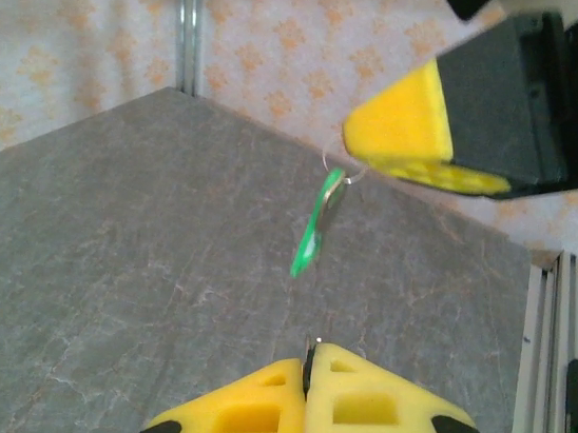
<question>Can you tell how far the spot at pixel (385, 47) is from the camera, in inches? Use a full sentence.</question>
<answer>The depth of the spot at pixel (385, 47) is 24.2 in.</answer>
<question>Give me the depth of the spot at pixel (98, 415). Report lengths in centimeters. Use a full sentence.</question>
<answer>The depth of the spot at pixel (98, 415) is 34.0 cm.</answer>
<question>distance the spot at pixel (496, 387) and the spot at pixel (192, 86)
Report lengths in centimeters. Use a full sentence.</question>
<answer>Going straight from the spot at pixel (496, 387) to the spot at pixel (192, 86) covers 71.6 cm.</answer>
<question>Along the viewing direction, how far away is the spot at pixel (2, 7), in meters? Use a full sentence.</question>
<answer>Along the camera's viewing axis, the spot at pixel (2, 7) is 0.504 m out.</answer>
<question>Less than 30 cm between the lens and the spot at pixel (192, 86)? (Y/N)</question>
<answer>N</answer>
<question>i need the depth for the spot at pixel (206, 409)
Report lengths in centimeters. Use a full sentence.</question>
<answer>The distance between the lens and the spot at pixel (206, 409) is 6.8 cm.</answer>
